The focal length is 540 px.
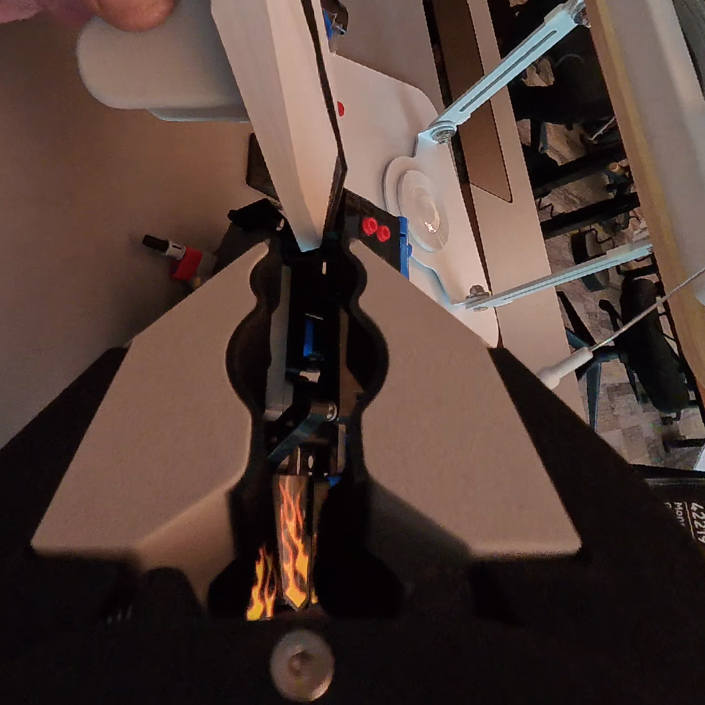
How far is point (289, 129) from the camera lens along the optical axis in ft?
0.392

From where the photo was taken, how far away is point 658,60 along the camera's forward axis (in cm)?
24.2

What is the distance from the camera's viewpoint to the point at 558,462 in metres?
0.079

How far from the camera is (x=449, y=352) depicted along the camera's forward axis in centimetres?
9.6

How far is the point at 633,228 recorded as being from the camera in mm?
3837

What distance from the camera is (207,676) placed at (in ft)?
0.168

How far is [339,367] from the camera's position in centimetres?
16.1

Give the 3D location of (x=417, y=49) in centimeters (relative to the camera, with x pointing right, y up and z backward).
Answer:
(5.6, 27.1, -45.5)

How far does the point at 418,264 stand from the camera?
0.378 meters

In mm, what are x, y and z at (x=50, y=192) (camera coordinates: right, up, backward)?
(-114, 61, -187)

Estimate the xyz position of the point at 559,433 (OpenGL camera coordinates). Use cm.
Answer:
(3.0, -1.1, -8.3)

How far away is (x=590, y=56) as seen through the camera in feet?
5.421
